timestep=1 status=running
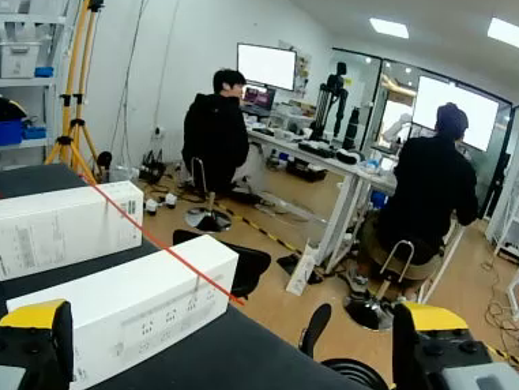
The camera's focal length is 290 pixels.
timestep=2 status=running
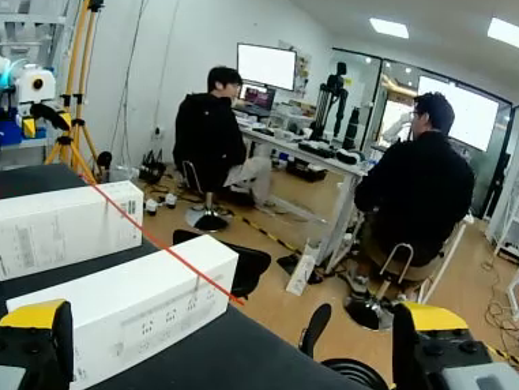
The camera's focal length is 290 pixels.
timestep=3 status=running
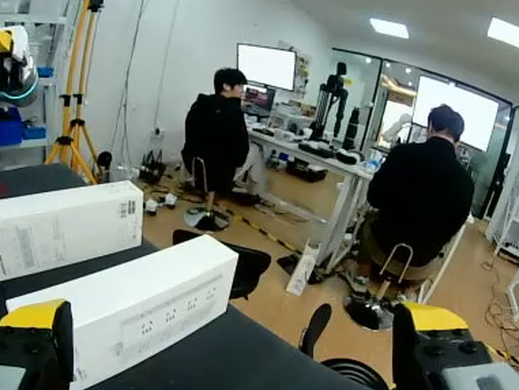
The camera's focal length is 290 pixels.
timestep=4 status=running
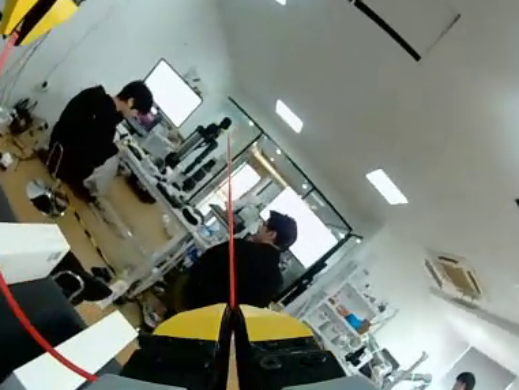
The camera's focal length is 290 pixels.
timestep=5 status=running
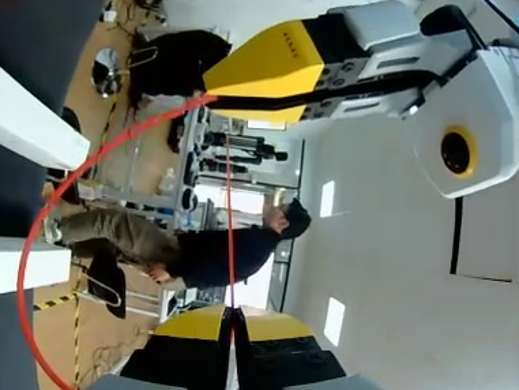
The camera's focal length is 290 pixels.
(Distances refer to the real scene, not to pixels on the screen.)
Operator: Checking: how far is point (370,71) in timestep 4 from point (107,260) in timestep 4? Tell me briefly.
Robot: Close to 268 cm.
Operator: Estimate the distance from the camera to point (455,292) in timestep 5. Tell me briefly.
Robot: Somewhere near 151 cm.
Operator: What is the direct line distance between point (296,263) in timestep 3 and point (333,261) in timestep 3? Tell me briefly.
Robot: About 27 cm apart.
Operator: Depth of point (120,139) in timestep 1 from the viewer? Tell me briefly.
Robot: 257 cm.
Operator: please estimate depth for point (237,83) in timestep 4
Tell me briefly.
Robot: The depth is 565 cm.
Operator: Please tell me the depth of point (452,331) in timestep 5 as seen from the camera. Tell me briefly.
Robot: Close to 141 cm.
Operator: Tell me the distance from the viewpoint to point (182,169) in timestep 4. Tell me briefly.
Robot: It's about 458 cm away.
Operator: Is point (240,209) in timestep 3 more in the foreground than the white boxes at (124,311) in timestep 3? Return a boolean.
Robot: false
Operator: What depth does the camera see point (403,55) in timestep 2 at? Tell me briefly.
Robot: Estimated at 483 cm.
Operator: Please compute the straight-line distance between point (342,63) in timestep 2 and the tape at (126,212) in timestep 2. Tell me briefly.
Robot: Somewhere around 422 cm.
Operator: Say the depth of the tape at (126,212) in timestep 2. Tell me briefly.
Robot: Somewhere near 45 cm.
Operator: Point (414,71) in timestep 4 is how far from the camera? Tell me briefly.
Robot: Close to 170 cm.
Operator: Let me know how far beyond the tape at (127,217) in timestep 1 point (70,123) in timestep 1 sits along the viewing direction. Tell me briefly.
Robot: Just about 129 cm.
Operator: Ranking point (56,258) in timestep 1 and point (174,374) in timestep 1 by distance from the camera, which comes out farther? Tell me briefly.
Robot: Point (56,258) in timestep 1 is farther.
